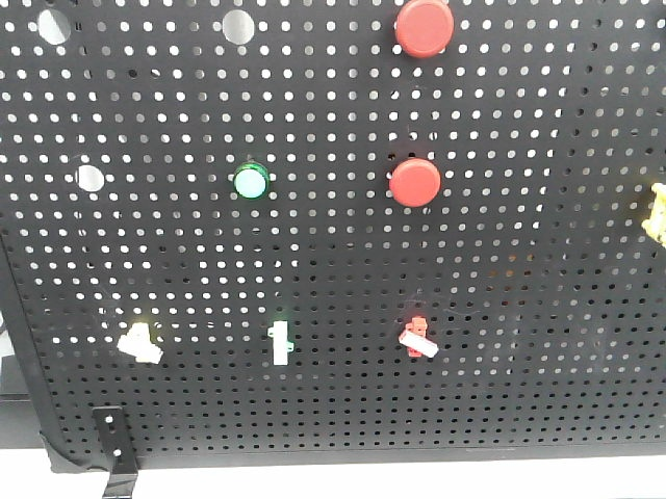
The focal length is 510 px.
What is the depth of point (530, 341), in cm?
49.3
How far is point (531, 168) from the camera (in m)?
0.41
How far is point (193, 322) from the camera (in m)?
0.47
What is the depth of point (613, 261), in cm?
45.6
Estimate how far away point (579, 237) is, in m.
0.45
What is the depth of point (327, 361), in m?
0.49
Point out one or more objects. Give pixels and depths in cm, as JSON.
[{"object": "green round push button", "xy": [251, 180], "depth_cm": 39.3}, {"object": "black perforated pegboard panel", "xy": [228, 225], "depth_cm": 42.3}]
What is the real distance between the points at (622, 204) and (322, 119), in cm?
26.4
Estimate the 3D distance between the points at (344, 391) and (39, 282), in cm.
29.8
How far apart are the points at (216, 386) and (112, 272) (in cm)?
14.9
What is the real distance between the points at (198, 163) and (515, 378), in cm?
36.4
